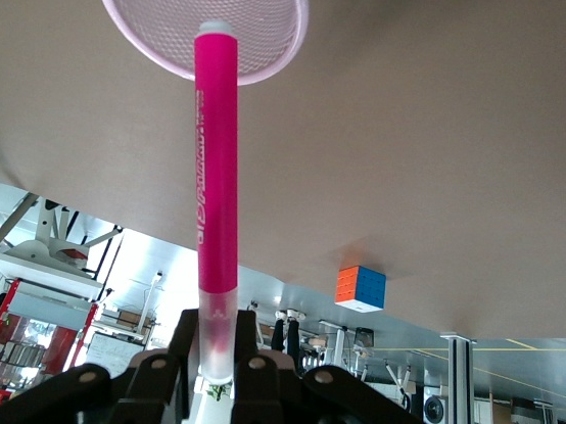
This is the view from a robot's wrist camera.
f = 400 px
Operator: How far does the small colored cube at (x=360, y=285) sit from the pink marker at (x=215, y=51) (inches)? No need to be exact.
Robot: Somewhere around 24 inches.
